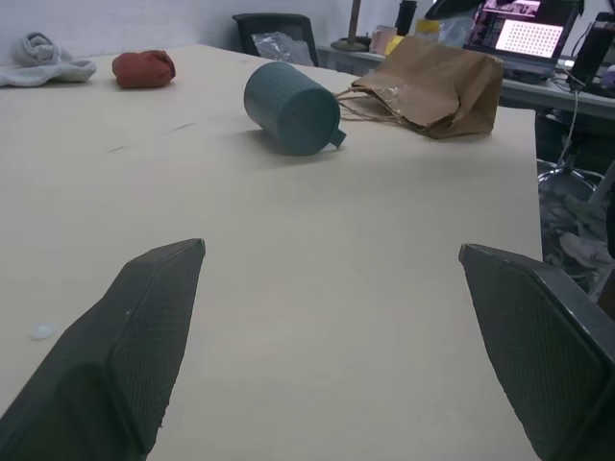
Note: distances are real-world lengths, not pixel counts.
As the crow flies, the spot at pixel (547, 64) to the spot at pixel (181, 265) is 1373 mm.
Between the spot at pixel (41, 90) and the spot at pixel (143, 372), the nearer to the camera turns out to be the spot at pixel (143, 372).
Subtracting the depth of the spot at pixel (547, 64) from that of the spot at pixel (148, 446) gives -1052 mm.
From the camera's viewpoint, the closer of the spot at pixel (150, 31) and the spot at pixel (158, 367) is the spot at pixel (158, 367).
